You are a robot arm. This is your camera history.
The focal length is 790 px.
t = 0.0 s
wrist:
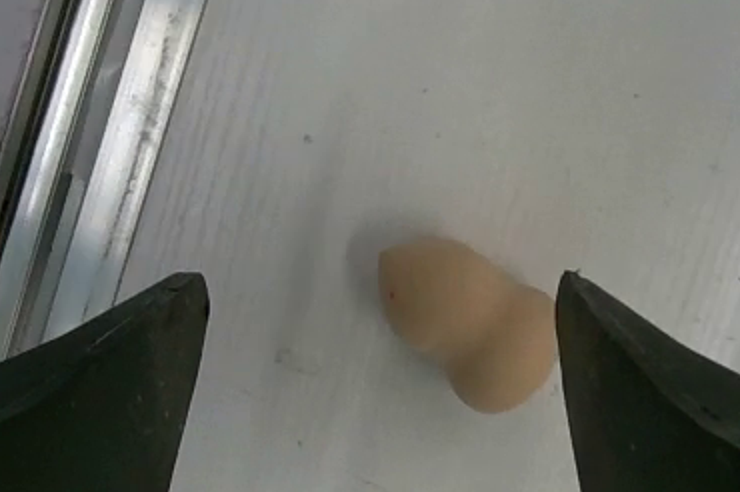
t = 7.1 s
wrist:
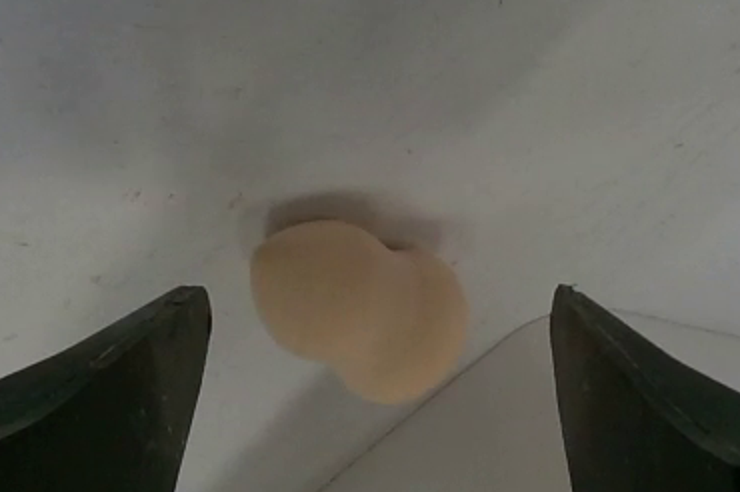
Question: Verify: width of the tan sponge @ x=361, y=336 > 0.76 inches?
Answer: Yep.

